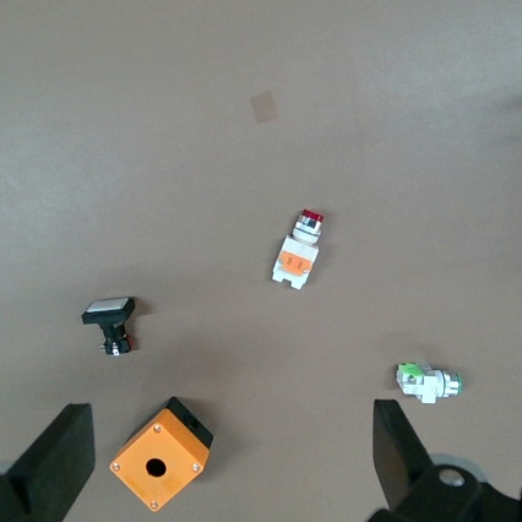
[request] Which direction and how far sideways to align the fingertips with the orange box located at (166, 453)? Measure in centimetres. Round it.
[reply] left by 9 cm
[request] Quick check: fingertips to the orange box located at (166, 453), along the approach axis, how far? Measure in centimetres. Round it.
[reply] 31 cm
